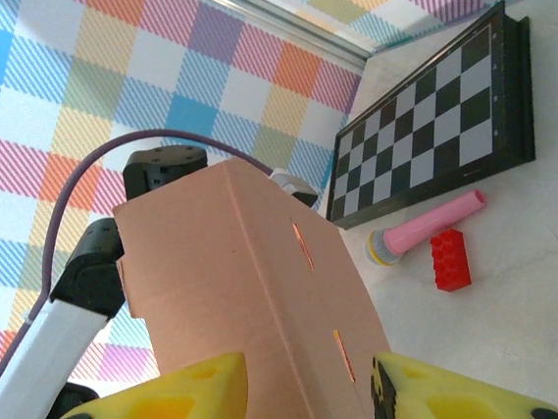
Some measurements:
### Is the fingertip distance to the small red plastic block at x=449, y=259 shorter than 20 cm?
no

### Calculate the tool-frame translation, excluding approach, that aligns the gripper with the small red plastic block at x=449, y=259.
right 15.8 cm, down 14.5 cm

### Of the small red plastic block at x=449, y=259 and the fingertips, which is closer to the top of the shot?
the small red plastic block at x=449, y=259

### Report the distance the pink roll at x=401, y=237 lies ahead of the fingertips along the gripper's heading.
36.2 cm

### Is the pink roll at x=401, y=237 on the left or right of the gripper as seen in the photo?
right

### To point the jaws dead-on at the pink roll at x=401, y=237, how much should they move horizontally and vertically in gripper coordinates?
right 12.2 cm, down 15.4 cm

